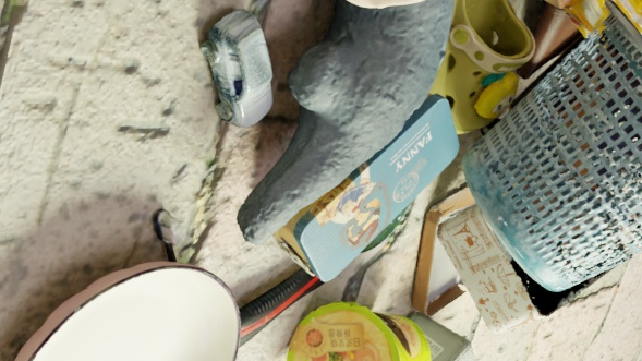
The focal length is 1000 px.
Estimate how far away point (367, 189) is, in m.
0.789
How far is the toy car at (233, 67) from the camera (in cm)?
69.6
